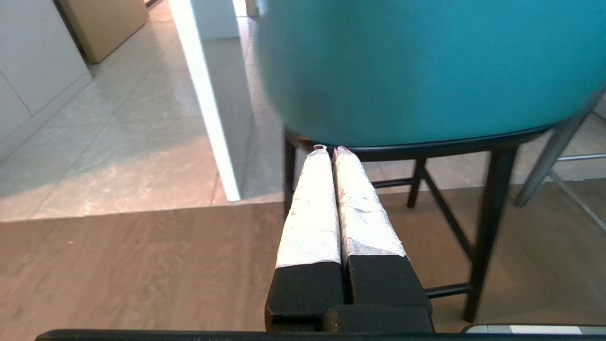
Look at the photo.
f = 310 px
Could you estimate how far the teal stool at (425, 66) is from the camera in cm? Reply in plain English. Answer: The teal stool at (425, 66) sits about 25.0 cm away.
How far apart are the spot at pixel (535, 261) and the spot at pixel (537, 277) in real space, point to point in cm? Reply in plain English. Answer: roughly 5.2 cm
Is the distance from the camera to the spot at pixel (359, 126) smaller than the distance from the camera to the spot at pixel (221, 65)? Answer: Yes
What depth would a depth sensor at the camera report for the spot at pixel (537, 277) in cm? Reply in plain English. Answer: I'd estimate 80.6 cm.
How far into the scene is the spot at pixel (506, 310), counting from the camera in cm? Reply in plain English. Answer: The camera is 74.6 cm from the spot at pixel (506, 310).
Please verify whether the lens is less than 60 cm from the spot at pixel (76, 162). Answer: No
